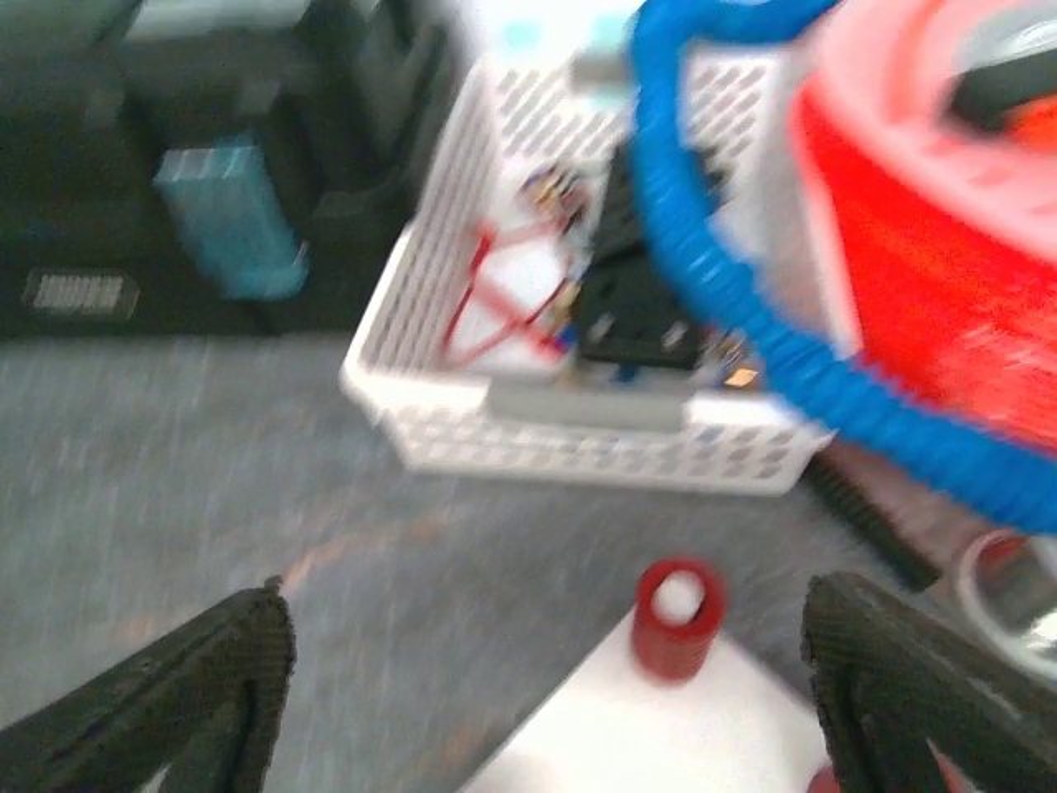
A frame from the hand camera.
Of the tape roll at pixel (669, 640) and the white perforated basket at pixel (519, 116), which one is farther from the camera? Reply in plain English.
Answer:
Farther: the white perforated basket
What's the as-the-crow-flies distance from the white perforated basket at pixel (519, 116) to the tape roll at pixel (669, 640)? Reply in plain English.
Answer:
About 373 mm, straight-line.
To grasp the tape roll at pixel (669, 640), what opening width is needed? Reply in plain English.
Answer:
I'd estimate 28 mm.
